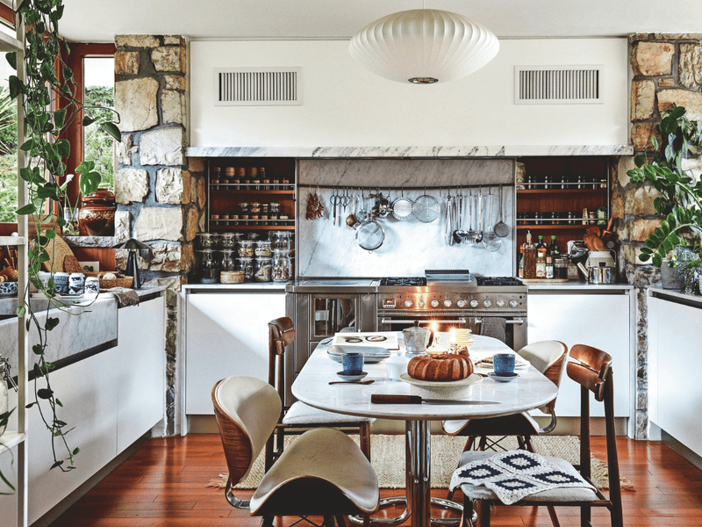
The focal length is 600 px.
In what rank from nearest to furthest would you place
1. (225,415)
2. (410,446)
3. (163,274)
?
(225,415), (410,446), (163,274)

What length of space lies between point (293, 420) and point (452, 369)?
1.04 meters

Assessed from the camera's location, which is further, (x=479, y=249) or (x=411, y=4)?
(x=479, y=249)

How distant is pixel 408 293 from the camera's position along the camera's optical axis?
158 inches

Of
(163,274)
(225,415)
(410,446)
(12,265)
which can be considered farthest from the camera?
(163,274)

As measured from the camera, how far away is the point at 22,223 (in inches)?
62.6

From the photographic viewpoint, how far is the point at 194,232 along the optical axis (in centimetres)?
437

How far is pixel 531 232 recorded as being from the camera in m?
4.70

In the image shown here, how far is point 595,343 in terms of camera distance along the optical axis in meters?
3.99

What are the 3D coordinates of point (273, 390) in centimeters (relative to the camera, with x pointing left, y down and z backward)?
(29, 48, -226)

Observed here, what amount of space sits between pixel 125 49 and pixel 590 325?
12.1 ft

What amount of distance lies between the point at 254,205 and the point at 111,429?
1973 mm

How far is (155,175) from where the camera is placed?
13.6 ft

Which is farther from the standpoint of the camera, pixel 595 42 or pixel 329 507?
pixel 595 42

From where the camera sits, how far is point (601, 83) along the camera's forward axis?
4157 millimetres

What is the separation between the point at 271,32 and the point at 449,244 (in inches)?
79.4

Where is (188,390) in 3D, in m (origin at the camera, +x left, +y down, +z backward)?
(1.12, 0.87, -4.12)

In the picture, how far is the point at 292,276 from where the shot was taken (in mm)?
4631

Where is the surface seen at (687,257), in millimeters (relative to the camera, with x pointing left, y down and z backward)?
(-2118, -36, -3726)

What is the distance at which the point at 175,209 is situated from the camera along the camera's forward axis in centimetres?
413

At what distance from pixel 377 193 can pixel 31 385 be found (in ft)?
9.22

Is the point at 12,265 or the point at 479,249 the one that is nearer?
the point at 12,265

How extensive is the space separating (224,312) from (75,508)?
1533 mm
